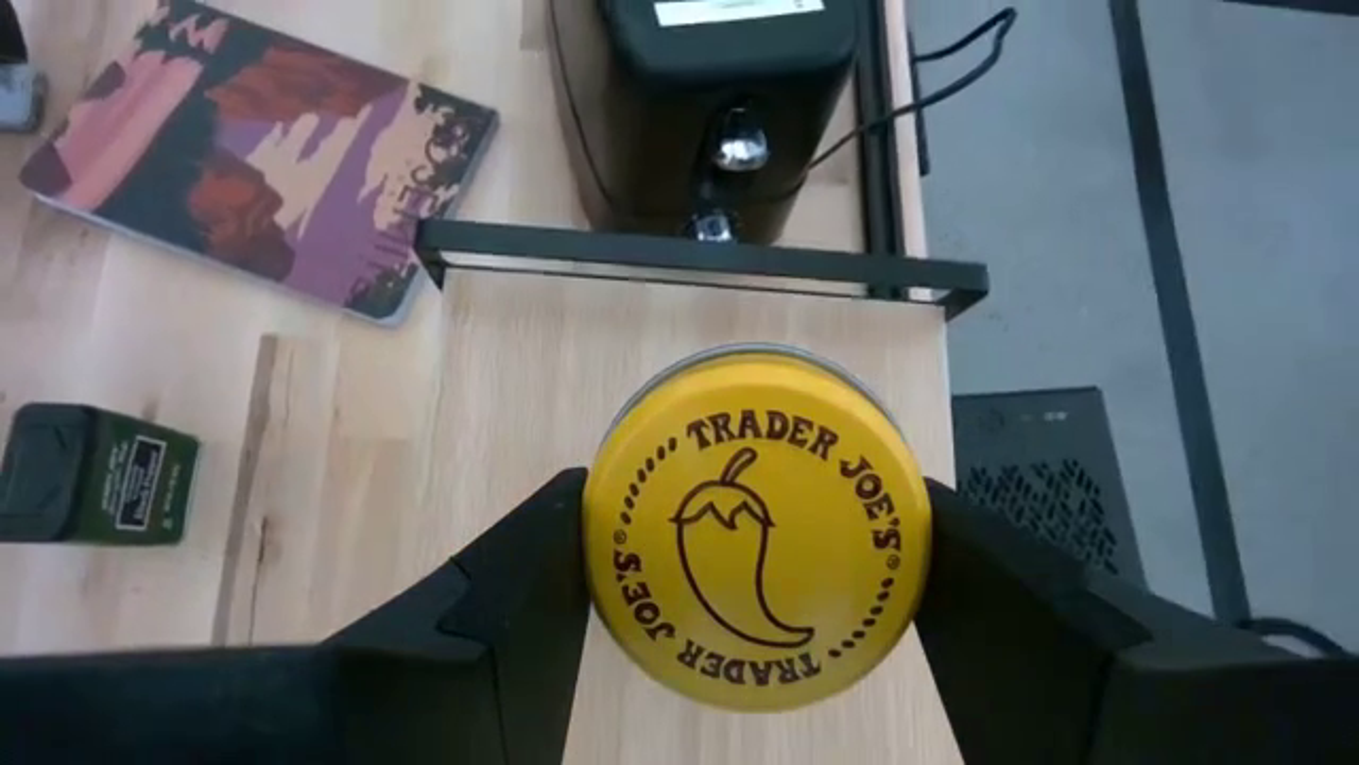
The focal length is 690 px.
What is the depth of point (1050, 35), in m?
1.495
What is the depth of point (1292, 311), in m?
1.381
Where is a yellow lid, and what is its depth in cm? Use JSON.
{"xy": [752, 521], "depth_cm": 8.7}
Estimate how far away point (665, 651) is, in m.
0.092
